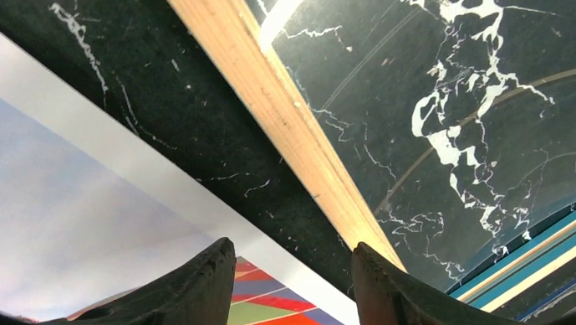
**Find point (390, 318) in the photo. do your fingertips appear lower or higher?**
Higher

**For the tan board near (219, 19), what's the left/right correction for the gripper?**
Left by 23 millimetres

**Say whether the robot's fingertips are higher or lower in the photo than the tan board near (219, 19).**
Lower

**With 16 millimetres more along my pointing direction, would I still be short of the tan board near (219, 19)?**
Yes

